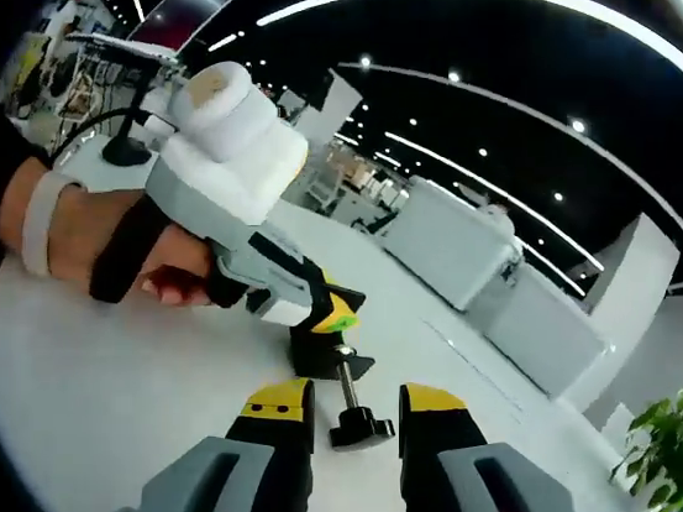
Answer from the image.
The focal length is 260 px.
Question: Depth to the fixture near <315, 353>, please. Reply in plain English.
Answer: The fixture near <315, 353> appears at a camera distance of 0.172 metres.

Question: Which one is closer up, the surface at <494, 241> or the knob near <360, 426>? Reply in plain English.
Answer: Of the knob near <360, 426> and the surface at <494, 241>, the one nearer the lens is the knob near <360, 426>.

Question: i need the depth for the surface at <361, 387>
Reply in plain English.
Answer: The surface at <361, 387> sits 0.204 metres from the camera.

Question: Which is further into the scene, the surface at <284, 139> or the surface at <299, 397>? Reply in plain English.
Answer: Of the surface at <284, 139> and the surface at <299, 397>, the one farther from the camera is the surface at <284, 139>.

